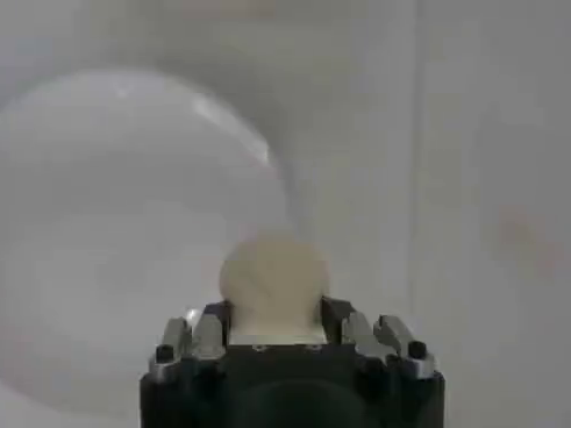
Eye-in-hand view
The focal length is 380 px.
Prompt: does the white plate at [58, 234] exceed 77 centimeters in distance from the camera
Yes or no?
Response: No

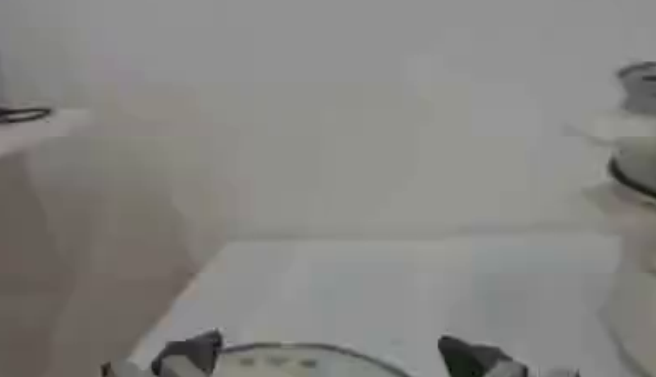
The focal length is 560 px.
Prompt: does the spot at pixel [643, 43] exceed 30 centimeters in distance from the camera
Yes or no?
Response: Yes

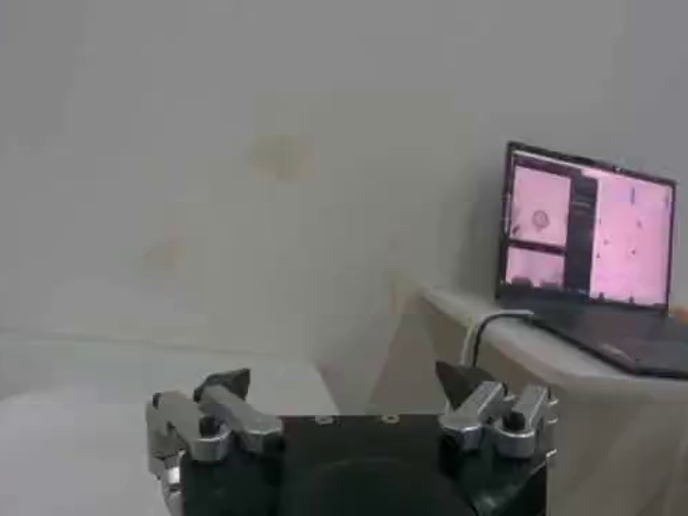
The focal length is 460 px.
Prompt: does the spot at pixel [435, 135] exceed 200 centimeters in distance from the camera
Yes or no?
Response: No

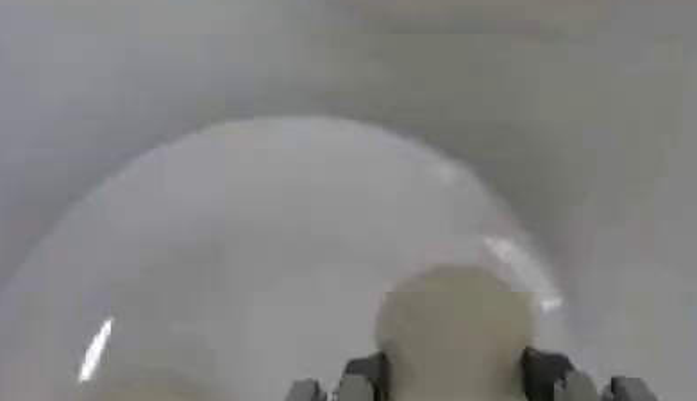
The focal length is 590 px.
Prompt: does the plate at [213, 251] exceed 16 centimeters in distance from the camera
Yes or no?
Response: Yes

